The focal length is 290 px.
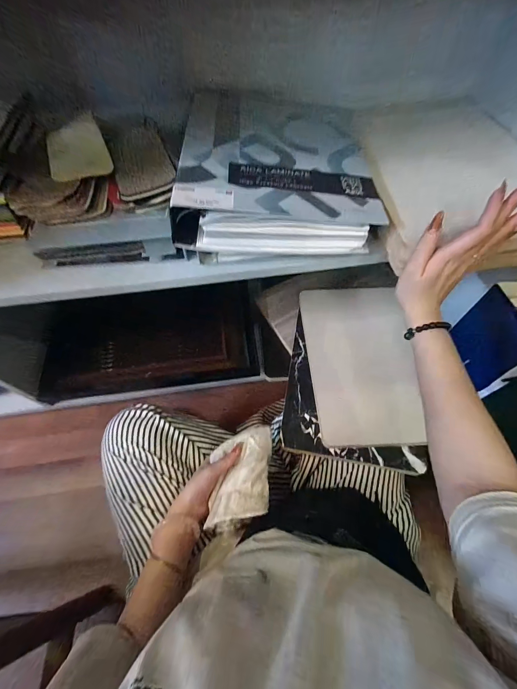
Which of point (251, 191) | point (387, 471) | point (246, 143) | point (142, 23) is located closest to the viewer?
point (251, 191)

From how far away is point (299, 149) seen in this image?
408 millimetres

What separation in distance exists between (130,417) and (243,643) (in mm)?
383

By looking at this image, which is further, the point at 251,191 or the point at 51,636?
the point at 51,636

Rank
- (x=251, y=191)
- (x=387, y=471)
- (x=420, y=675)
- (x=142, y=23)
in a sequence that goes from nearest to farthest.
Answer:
1. (x=420, y=675)
2. (x=251, y=191)
3. (x=387, y=471)
4. (x=142, y=23)

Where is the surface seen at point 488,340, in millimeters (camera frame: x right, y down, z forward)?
(414, -7, 518)

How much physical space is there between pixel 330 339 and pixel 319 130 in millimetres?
367

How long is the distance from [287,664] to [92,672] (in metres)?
0.189

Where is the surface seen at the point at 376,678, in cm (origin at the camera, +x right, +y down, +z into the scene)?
(6.8, 19.2, 16.5)

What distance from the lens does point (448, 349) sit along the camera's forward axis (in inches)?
13.50

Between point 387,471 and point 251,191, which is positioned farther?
point 387,471

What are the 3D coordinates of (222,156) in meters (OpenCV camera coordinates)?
(-0.047, -0.247, 0.376)

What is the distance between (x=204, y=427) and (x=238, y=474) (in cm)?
13.2

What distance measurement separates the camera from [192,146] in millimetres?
380

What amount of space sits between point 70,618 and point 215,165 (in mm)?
695

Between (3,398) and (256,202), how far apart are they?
29.97 inches

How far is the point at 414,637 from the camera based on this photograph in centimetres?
18.0

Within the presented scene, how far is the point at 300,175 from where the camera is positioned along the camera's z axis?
0.378 metres

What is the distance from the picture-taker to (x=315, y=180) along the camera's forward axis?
37.7 cm

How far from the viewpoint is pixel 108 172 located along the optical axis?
40.6cm

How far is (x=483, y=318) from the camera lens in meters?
0.525

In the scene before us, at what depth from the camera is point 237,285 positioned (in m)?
0.697

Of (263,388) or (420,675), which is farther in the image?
(263,388)
